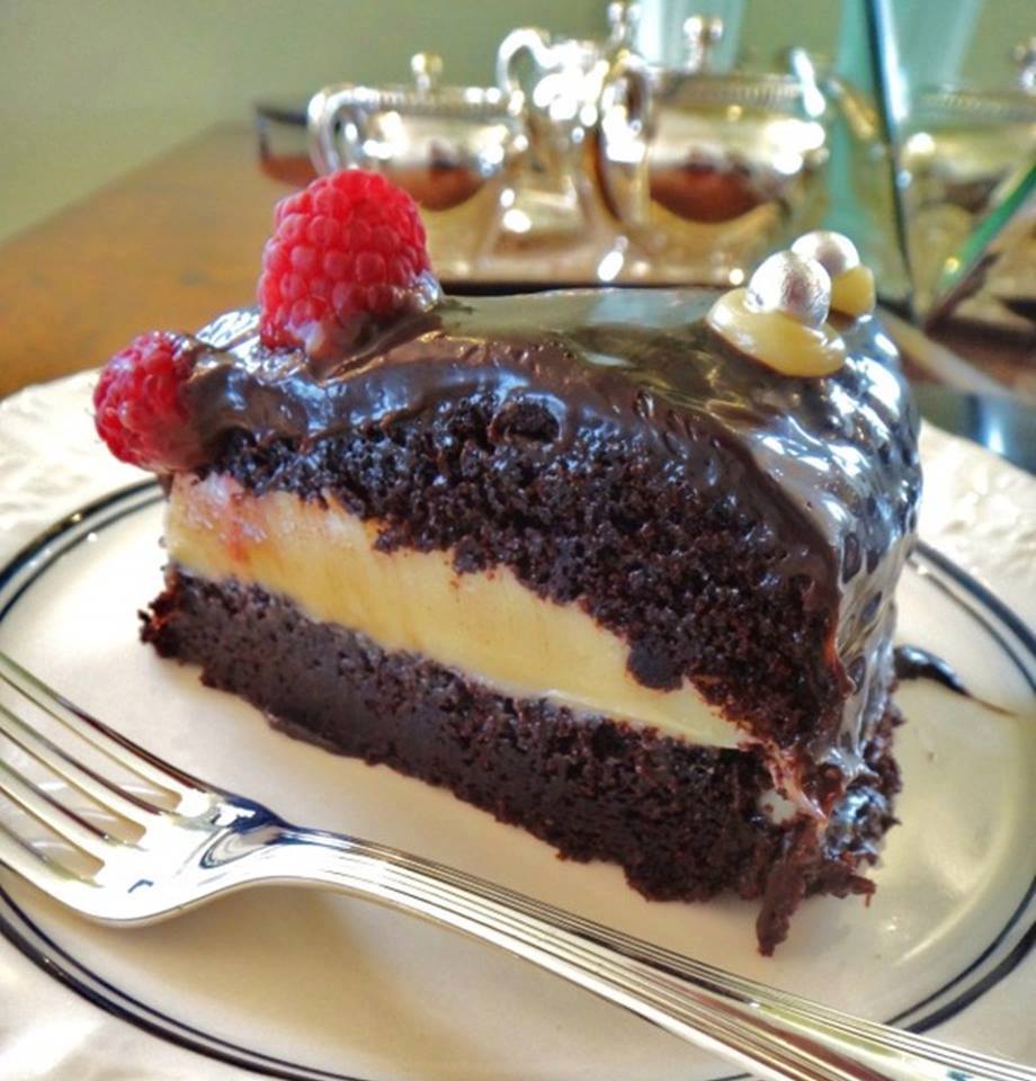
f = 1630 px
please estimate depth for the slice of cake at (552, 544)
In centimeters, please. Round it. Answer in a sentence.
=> The slice of cake at (552, 544) has a depth from the camera of 20 centimeters.
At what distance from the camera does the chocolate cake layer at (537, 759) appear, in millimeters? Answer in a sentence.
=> The z-distance from the camera to the chocolate cake layer at (537, 759) is 210 millimeters.
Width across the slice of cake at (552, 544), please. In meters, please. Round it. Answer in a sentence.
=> The width of the slice of cake at (552, 544) is 0.07 meters.
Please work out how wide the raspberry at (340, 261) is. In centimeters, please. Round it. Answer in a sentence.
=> To grasp the raspberry at (340, 261), the gripper must open about 2 centimeters.
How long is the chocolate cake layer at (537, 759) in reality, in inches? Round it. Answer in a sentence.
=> The true length of the chocolate cake layer at (537, 759), not its pixel size, is 4 inches.
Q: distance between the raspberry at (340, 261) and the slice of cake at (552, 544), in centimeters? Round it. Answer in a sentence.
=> A string stretched from the raspberry at (340, 261) to the slice of cake at (552, 544) would measure 4 centimeters.
